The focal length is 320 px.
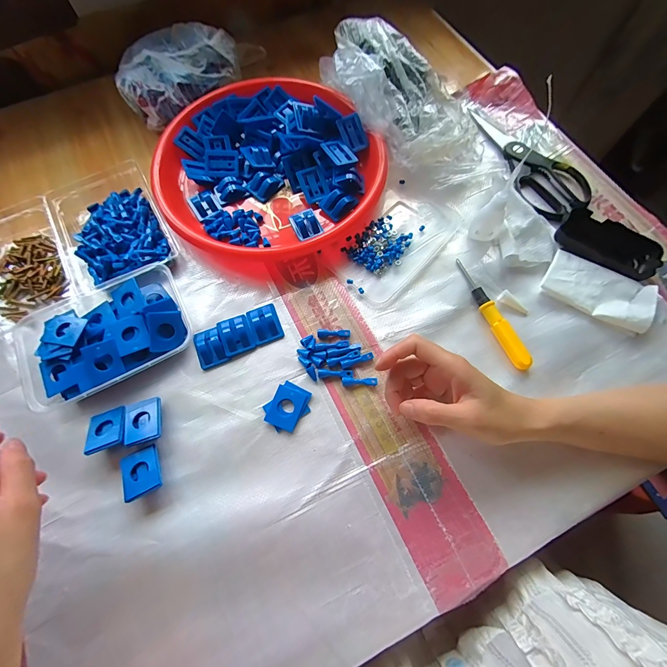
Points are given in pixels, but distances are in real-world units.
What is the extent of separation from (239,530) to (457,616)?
0.842 feet

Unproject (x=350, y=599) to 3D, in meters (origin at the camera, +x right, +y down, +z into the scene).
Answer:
(0.015, 0.230, 0.280)

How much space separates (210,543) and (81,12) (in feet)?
2.455

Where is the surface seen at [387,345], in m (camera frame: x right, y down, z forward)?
(0.061, 0.014, 0.365)

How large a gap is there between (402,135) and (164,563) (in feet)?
1.780

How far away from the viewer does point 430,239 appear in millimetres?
411

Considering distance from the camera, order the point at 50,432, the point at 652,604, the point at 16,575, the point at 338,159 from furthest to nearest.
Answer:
the point at 652,604
the point at 338,159
the point at 50,432
the point at 16,575

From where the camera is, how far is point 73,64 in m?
0.519

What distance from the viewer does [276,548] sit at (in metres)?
0.294

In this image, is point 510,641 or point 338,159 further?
point 338,159

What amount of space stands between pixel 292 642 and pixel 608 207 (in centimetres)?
60.7

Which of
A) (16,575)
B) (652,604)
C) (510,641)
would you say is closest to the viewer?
(16,575)

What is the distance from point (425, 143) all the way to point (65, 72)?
0.587 meters

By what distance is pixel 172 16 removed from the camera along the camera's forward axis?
0.545 m

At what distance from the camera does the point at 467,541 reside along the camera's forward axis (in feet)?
0.965

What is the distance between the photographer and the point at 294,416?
33.7 cm

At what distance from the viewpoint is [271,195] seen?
0.444 m

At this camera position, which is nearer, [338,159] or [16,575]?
[16,575]

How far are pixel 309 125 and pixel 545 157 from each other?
0.330 m

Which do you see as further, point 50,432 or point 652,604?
point 652,604

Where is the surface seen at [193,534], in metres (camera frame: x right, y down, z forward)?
(-0.131, 0.187, 0.302)

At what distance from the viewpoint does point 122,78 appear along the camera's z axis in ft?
1.446

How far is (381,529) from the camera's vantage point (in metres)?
0.300
